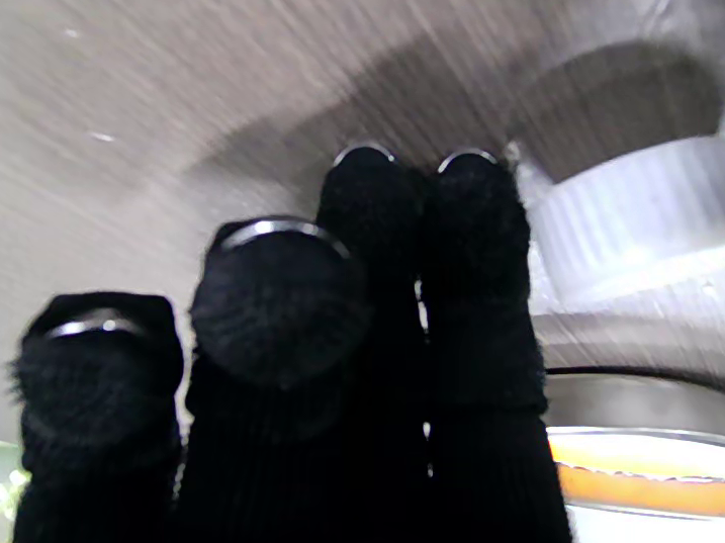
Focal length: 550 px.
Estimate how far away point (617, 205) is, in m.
0.086
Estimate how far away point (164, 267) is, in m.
0.138
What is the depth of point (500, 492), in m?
0.084
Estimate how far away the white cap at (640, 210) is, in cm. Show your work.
Physical size ≈ 2.1 cm
Edges: (625, 154), (662, 285)
Size in the image = √((662 - 625)² + (285 - 154)²) = 136 px
Depth = focal length · physical size / size in the image = 550 · 2.1 / 136 = 8.5 cm
